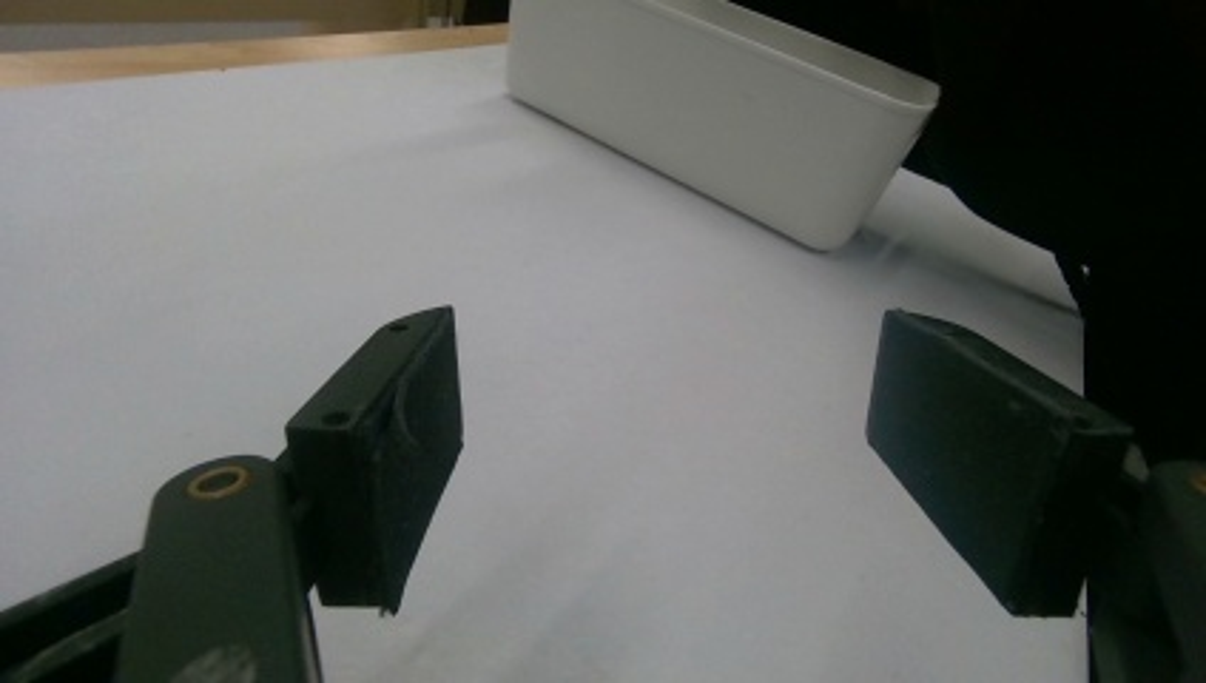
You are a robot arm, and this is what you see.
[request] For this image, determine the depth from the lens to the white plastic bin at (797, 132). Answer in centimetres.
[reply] 33.8
